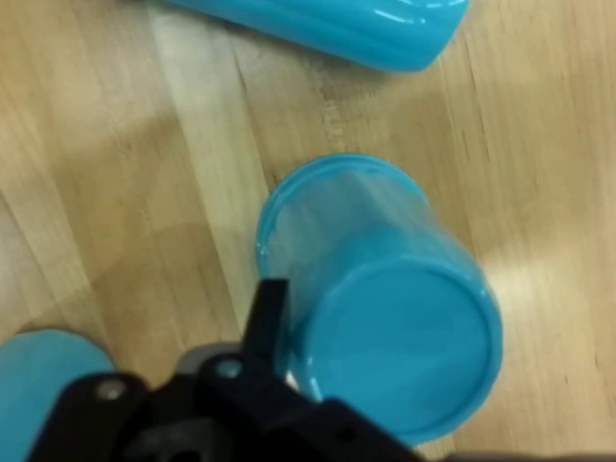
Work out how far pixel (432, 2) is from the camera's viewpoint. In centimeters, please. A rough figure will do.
about 21 cm
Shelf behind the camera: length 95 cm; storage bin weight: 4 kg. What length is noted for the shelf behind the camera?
95 cm
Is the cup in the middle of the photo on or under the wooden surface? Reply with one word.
On
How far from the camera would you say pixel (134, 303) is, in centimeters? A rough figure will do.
about 27 cm
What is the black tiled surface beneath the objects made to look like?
The surface isn't black tile; it is light brown wood.
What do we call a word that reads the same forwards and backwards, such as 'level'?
A palindrome
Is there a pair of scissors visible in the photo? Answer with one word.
No
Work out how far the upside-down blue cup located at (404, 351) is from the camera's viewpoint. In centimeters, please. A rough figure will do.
about 16 cm
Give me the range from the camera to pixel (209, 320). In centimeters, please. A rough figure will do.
about 27 cm
